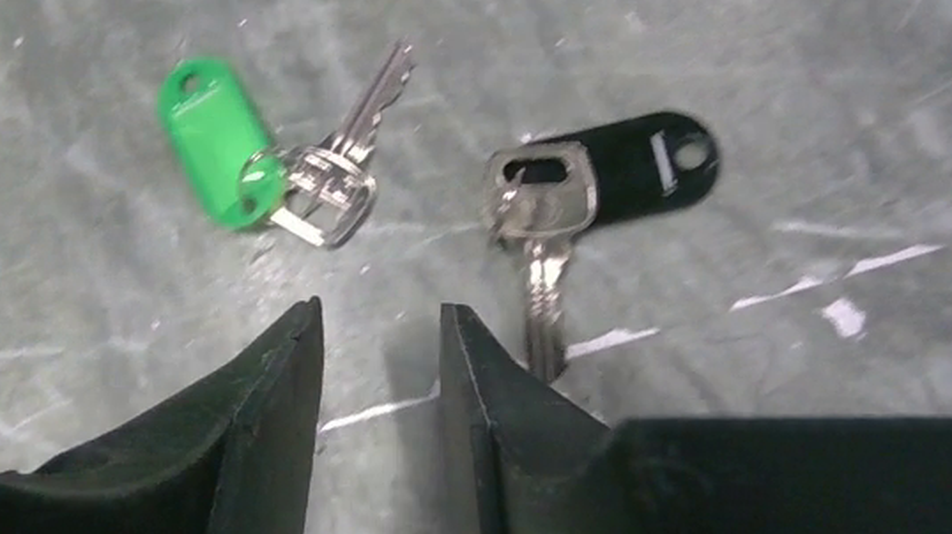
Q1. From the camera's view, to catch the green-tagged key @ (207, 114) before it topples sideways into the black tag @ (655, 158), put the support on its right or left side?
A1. right

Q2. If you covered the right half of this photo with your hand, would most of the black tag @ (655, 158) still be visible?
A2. no

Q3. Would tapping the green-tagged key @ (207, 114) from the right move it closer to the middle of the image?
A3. no

